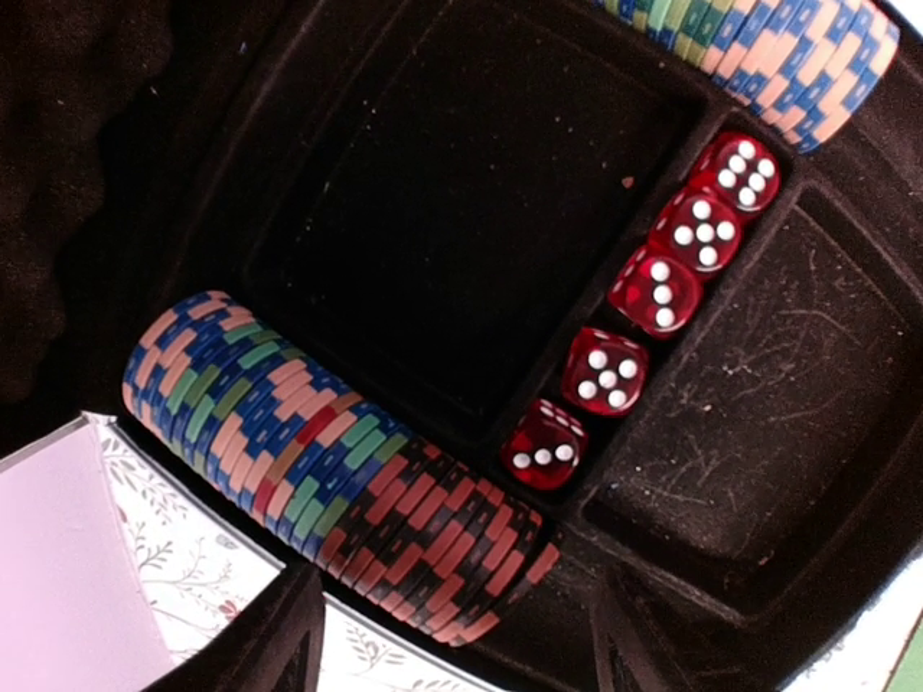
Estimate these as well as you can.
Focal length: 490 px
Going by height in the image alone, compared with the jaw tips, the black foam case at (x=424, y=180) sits higher.
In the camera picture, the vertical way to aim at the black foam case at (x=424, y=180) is up.
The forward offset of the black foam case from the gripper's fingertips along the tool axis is 5.8 cm.
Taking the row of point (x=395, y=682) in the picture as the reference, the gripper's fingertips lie above it.
